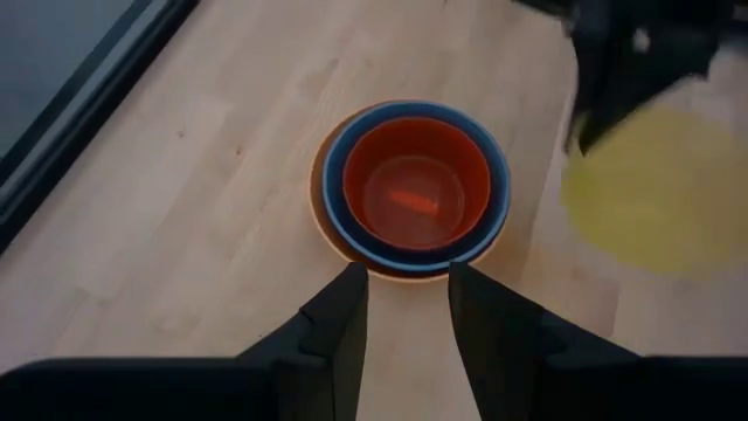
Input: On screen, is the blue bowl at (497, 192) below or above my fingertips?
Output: Above.
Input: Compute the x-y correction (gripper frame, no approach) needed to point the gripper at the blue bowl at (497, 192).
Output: Right: 87 mm, down: 32 mm.
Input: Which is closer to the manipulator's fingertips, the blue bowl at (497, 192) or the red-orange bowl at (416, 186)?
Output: The blue bowl.
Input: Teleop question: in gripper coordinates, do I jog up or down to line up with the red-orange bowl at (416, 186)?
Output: Down.
